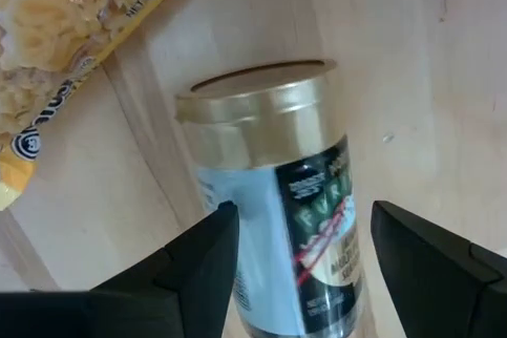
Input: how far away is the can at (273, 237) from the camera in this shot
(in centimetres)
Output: 11
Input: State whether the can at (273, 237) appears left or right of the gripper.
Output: left
